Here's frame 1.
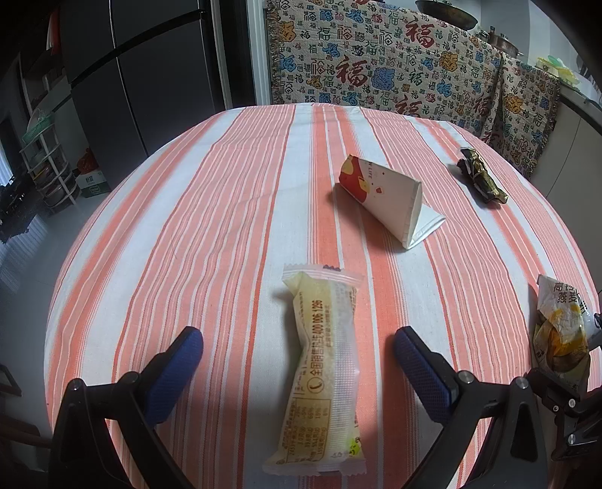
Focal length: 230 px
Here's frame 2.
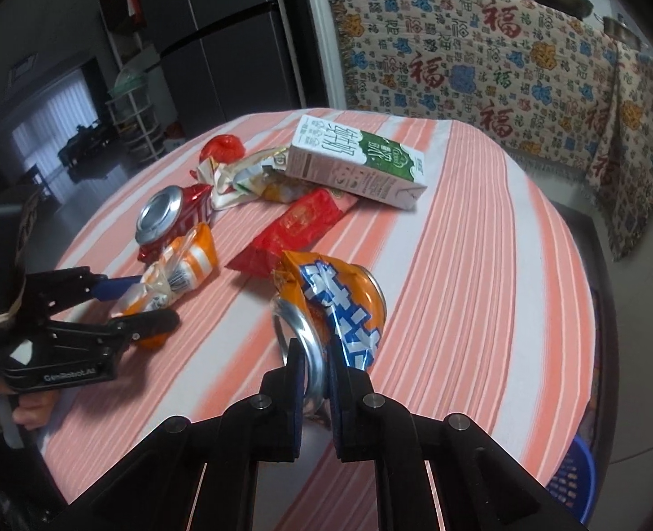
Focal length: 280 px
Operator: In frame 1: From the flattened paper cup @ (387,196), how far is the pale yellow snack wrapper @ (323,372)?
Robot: 11.0 centimetres
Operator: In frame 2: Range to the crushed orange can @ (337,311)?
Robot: 11.9 centimetres
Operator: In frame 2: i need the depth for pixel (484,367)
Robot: 14.1 centimetres
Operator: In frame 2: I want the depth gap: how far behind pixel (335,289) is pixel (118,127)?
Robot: 138.2 centimetres
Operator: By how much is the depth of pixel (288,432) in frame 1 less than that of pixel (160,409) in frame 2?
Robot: 7.8 centimetres
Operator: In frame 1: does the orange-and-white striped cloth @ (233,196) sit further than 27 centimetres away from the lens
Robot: Nope
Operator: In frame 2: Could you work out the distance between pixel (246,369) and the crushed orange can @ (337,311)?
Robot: 8.4 centimetres
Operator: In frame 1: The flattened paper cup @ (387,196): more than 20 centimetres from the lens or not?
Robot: Nope
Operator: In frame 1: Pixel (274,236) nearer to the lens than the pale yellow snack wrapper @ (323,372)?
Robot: Nope
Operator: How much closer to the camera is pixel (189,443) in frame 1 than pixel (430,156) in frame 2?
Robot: 23.5 centimetres
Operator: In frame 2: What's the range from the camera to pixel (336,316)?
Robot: 11.8 centimetres
